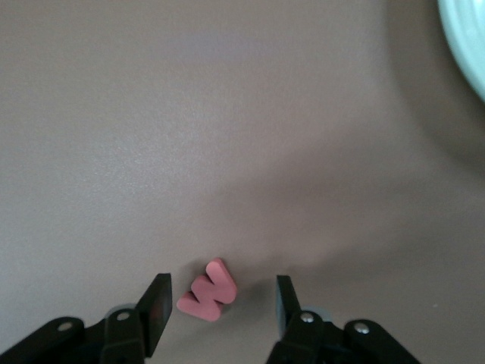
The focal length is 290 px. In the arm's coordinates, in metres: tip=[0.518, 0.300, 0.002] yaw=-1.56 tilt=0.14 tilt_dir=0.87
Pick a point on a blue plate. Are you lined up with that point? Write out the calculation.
Blue plate: at (462, 15)
Spot straight below the gripper: (226, 287)
Gap right in the image ≈ 0.115 m
Gap up in the image ≈ 0.137 m
Image right, in the arm's axes = (cos(yaw), sin(yaw)) = (cos(-1.56), sin(-1.56)) = (0.011, -1.000)
Image up, in the arm's axes = (-sin(yaw), cos(yaw)) = (1.000, 0.011)
Move = gap right × image right + gap up × image up = 0.115 × (0.011, -1.000) + 0.137 × (1.000, 0.011) = (0.138, -0.113) m
Goal = tip + move = (0.518, 0.300) + (0.138, -0.113) = (0.656, 0.187) m
Distance to move = √(0.138² + (-0.113)²) = 0.178 m
Lined up (within 0.02 m)? 0.178 ≥ 0.02, so no
